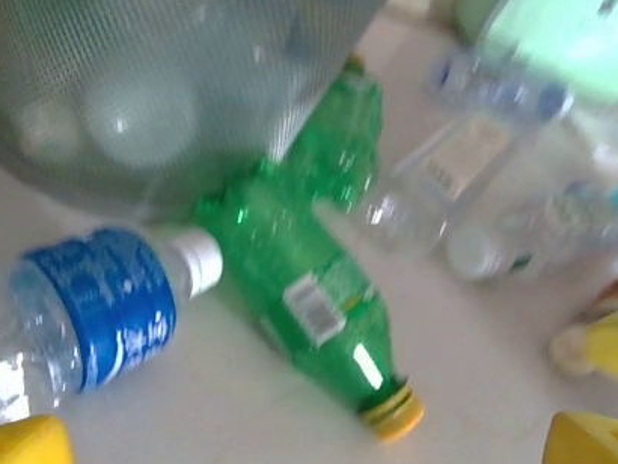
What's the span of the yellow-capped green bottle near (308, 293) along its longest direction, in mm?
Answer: 156mm
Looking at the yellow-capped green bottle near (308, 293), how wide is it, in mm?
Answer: 58mm
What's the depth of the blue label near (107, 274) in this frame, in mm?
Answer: 239mm
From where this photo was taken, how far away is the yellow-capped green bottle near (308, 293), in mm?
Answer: 289mm
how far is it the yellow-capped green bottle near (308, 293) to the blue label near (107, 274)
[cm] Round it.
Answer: 10cm
